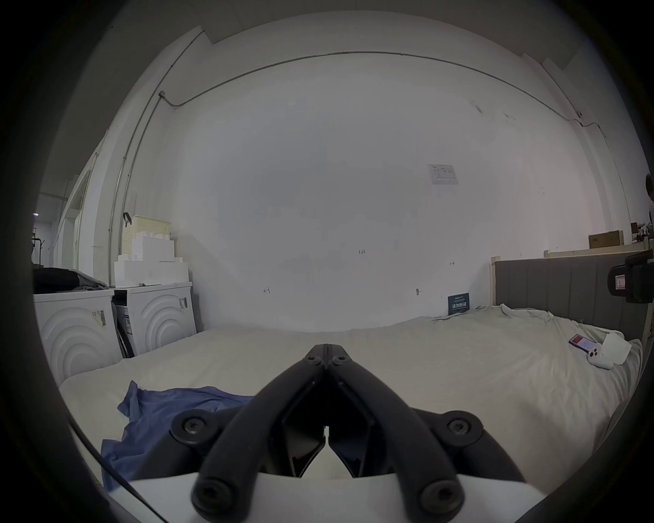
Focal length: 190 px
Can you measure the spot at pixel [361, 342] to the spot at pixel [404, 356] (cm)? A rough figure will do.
25 cm.
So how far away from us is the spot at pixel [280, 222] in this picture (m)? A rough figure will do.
1.24 m.
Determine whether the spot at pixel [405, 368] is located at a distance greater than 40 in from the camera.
No.
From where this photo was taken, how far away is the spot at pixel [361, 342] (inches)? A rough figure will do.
34 in.
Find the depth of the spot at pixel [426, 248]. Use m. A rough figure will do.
1.13 m.
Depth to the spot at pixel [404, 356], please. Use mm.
643 mm.
